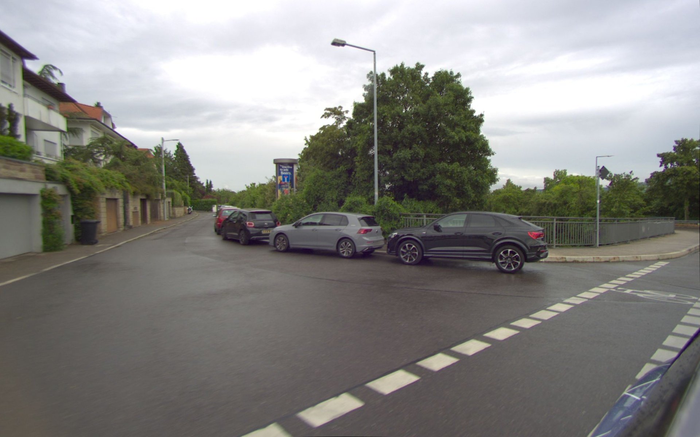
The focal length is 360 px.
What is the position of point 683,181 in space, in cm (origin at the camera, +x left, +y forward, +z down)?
(-4062, 4349, -378)

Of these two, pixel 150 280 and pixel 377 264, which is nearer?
pixel 150 280

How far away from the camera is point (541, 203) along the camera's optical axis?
4384 centimetres

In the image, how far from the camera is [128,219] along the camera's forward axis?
25.4m

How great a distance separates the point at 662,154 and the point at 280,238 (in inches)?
2148

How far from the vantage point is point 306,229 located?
40.5ft

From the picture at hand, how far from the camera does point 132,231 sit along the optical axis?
2345 cm

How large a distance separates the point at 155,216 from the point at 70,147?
12965 millimetres

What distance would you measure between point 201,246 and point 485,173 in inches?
500

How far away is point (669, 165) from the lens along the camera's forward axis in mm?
45356

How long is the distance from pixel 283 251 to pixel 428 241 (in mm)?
5185

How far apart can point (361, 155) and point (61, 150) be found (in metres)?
32.8

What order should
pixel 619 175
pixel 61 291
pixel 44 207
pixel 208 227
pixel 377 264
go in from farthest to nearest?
1. pixel 619 175
2. pixel 208 227
3. pixel 44 207
4. pixel 377 264
5. pixel 61 291

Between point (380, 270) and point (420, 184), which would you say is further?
point (420, 184)

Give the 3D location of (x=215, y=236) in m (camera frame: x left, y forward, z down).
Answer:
(6.46, 18.03, 1.09)

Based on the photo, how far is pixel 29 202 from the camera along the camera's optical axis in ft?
43.6

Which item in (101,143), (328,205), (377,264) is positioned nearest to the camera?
(377,264)

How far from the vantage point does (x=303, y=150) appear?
20.5 m

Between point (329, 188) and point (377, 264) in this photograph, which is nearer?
point (377, 264)

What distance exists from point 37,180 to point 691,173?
60.3 metres

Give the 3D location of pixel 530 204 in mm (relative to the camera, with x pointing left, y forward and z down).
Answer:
(-24012, 46998, -1236)

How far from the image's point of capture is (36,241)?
13443 millimetres

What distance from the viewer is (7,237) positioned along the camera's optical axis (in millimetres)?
11951
